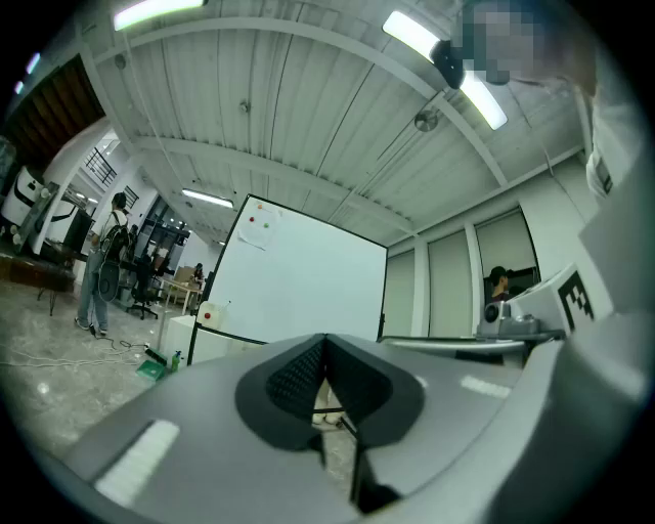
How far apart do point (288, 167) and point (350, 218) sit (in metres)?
1.384

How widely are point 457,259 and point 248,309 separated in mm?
2670

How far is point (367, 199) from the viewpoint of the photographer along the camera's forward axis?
224.8 cm

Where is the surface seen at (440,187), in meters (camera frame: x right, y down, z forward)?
(1.501, -0.971, 1.662)

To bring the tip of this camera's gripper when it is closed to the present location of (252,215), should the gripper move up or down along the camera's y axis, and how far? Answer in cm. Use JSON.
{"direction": "up", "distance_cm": 33.8}

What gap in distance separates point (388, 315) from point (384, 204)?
6.952 feet

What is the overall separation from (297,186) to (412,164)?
1.667 meters

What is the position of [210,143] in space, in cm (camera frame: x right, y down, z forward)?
(-166.5, -167.7, 156.6)

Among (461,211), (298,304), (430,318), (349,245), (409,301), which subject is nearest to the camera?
(298,304)

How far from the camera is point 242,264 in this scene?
2.665 ft

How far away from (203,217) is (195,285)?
1.932 m

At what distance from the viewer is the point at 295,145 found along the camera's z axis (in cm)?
159.4

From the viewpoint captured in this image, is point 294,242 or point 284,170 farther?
point 284,170

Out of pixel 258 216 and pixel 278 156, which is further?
pixel 278 156

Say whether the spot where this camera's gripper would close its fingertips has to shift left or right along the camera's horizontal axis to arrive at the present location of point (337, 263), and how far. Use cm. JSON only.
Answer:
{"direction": "right", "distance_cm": 6.0}

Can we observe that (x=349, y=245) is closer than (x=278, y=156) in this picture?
Yes

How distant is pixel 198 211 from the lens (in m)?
3.261

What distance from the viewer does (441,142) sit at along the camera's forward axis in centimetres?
114.0

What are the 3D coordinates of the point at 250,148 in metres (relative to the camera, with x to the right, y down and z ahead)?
(-1.028, -1.505, 1.674)

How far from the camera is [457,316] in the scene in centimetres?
173.2

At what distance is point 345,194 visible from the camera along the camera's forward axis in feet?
6.986

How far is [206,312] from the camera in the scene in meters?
0.601

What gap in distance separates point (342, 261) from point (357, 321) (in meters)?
0.427

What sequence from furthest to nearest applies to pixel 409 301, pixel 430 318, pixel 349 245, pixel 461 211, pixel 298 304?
pixel 409 301 > pixel 430 318 > pixel 461 211 > pixel 349 245 > pixel 298 304

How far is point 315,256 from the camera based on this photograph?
3.244 ft

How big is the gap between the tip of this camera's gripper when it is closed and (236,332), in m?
0.852

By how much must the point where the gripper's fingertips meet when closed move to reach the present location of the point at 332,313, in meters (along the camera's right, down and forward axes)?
(0.024, 0.280, 0.834)
